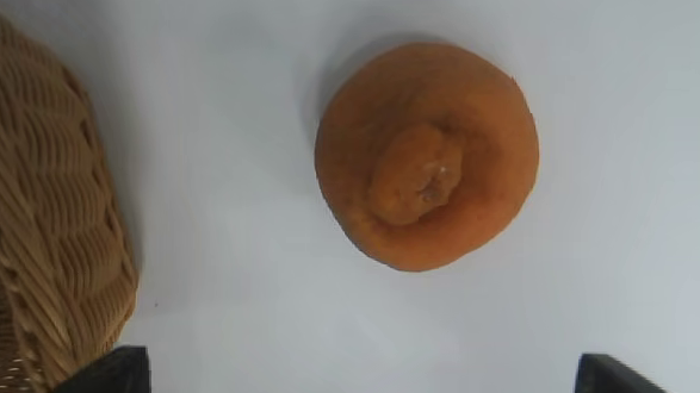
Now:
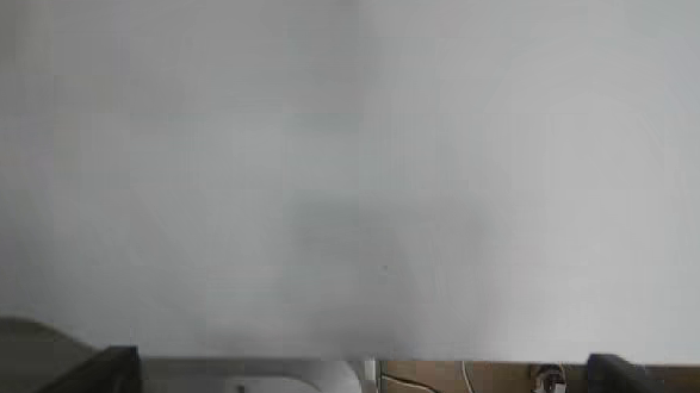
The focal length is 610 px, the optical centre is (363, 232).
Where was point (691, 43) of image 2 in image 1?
out of view
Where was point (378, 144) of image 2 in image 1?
out of view
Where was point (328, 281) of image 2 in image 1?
out of view
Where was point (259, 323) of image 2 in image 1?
out of view
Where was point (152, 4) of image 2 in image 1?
[296, 351]
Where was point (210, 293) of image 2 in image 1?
out of view
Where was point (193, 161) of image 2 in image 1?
out of view
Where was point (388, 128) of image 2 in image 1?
out of view
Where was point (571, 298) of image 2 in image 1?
out of view
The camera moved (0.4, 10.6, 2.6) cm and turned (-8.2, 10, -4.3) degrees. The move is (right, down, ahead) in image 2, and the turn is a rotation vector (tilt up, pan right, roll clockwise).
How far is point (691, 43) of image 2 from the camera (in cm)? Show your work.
Match in image 1: out of view, so can't triangulate
Depth ≈ 26.9 cm
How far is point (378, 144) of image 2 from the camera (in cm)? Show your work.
Match in image 1: out of view, so can't triangulate
Depth ≈ 27.8 cm
